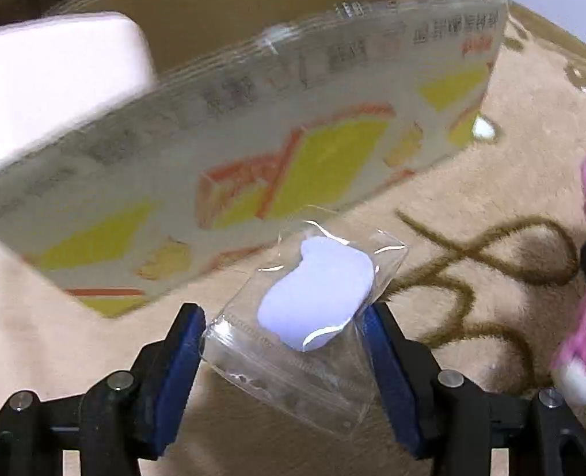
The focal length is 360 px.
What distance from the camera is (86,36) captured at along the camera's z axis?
0.096m

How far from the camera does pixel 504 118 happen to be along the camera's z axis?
0.690 ft

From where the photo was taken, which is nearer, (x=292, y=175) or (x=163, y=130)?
(x=163, y=130)

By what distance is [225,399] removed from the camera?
14.4cm

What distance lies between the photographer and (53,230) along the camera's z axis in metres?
0.105

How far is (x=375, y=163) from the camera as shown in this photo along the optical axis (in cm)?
16.7

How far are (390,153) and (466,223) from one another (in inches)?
2.28

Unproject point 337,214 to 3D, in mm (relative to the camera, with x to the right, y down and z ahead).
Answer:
(23, -12, 187)

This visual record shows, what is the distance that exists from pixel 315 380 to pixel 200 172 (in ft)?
0.259

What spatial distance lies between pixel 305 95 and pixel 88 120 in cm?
6.9

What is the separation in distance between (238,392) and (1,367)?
0.152 m

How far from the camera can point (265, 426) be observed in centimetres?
13.7

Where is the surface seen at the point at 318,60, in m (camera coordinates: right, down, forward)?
(0.008, -0.056, 0.102)

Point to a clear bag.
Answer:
(306, 322)

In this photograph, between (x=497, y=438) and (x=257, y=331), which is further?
(x=257, y=331)

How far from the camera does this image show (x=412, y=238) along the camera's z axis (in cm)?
17.5

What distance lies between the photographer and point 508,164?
192 millimetres

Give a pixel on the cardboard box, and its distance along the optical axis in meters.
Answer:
[231, 144], 0.115 meters

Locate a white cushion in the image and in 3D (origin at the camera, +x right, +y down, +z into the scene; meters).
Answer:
[41,86], at (-0.080, -0.047, 0.085)

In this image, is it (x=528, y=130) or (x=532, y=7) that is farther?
(x=532, y=7)
